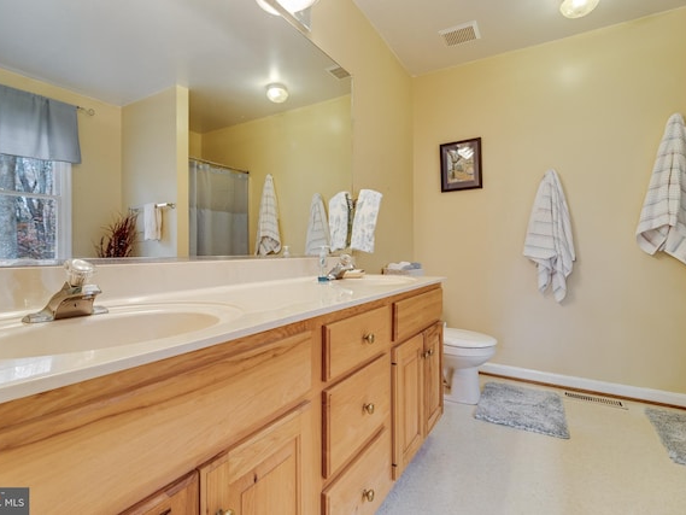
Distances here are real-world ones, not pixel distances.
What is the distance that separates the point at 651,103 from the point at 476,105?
3.47 feet

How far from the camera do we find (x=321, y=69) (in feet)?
5.63

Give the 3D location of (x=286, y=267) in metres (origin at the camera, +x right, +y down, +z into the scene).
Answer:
(-0.27, 0.05, 1.54)

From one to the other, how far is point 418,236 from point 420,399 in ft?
5.71

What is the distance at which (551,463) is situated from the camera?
157 cm

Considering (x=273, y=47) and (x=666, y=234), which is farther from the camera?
(x=666, y=234)

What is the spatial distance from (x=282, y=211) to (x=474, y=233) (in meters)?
1.78

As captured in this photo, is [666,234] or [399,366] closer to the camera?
[399,366]

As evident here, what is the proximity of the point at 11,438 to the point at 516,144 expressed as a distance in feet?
9.71

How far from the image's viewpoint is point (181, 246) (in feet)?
3.60

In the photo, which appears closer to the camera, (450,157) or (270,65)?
(270,65)

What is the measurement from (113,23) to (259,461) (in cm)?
118

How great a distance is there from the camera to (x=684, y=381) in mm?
2124

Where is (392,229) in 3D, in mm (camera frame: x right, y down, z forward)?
(372, -212, 2531)

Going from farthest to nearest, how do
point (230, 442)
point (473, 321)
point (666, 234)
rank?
point (473, 321) > point (666, 234) > point (230, 442)

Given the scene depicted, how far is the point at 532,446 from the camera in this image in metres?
1.70

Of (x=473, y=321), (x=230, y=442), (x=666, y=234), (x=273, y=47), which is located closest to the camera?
(x=230, y=442)

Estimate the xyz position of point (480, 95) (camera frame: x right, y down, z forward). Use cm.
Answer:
(109, -129, 267)

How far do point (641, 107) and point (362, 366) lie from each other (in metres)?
2.56

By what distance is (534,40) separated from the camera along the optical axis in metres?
2.42

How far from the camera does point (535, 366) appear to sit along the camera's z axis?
2.51 metres

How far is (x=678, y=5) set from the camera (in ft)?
6.89

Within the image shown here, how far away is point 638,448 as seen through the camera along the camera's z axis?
1.70 metres
